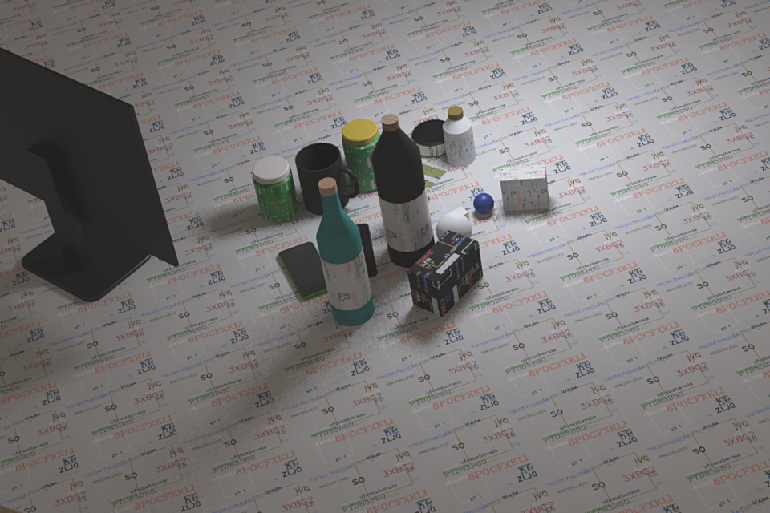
I want to know how far the monitor near (80, 178) is from the ball near (484, 203).
=> A string stretched from the monitor near (80, 178) to the ball near (484, 203) would measure 0.75 m.
Find the depth of pixel (446, 260).
=> The distance from the camera to pixel (446, 260) comes out to 3.14 m.
Quick sanity check: the mug near (319, 167) more than 8 m out from the camera?
=> no
Pixel (342, 285) — depth?
=> By my estimate, pixel (342, 285) is 3.11 m from the camera.
Measure how far the jar near (275, 189) and pixel (131, 446) are from each other.
=> A straight line from the jar near (275, 189) to pixel (131, 446) would be 0.61 m long.
Tell me the distance between the camera and the monitor near (80, 178).
=> The distance from the camera to the monitor near (80, 178) comes out to 3.21 m.
